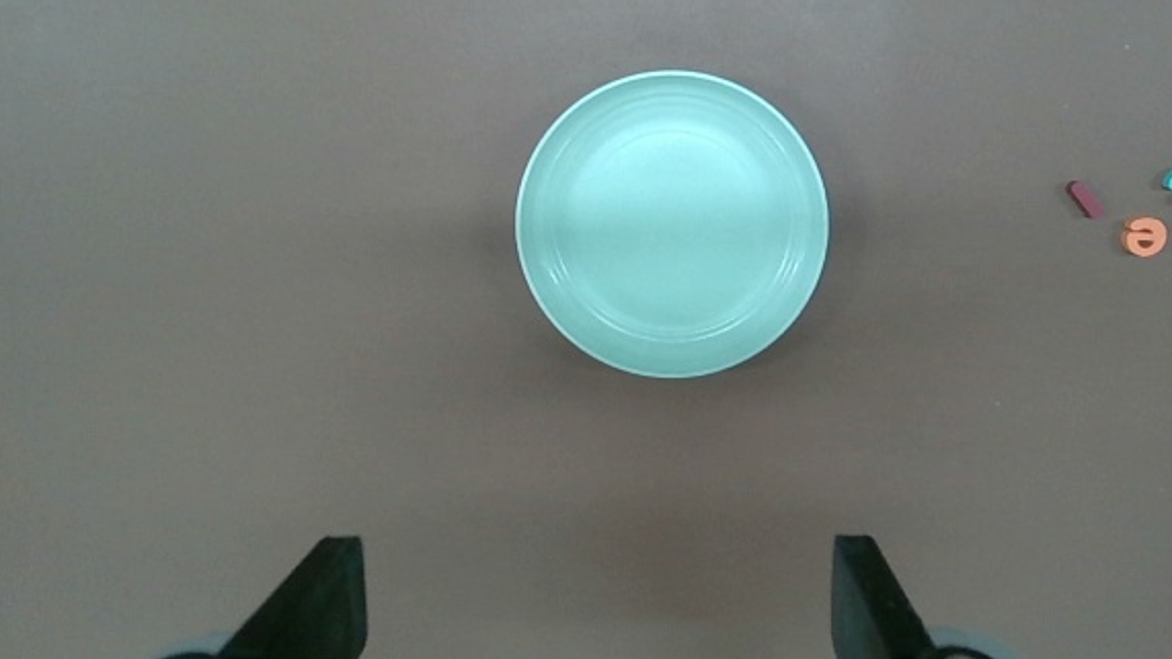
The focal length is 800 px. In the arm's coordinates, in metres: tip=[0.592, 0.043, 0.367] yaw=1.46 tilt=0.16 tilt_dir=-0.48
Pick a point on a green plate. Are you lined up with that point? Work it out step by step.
Green plate: at (670, 202)
Spot straight below the gripper: (667, 214)
Gap right in the image ≈ 0.002 m
Gap up in the image ≈ 0.008 m
Image right, in the arm's axes = (cos(yaw), sin(yaw)) = (cos(1.46), sin(1.46)) = (0.111, 0.994)
Image up, in the arm's axes = (-sin(yaw), cos(yaw)) = (-0.994, 0.111)
Move = gap right * image right + gap up * image up = 0.002 * (0.111, 0.994) + 0.008 * (-0.994, 0.111) = (-0.008, 0.003) m
Goal = tip + move = (0.592, 0.043) + (-0.008, 0.003) = (0.584, 0.046) m
Length of the move = sqrt((-0.008)^2 + 0.003^2) = 0.009 m
Lined up (within 0.02 m)? 0.009 < 0.02, so yes
